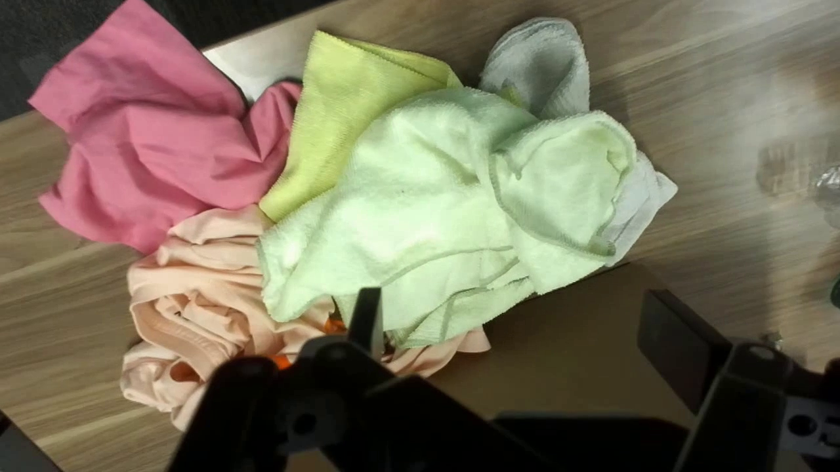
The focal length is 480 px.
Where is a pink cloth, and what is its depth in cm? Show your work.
Location: (176, 156)
Opposite edges: (98, 240), (200, 53)
Apparent size = sqrt((200 - 98)**2 + (240 - 53)**2) = 213 px
Real size ~ 16.1 cm
Distance = focal length * real size / apparent size = 480 * 16.1 / 213 = 36.3 cm
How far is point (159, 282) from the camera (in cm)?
38.4
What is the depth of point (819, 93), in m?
0.403
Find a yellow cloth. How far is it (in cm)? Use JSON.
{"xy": [363, 76], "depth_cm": 34.6}
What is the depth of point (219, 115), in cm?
33.3
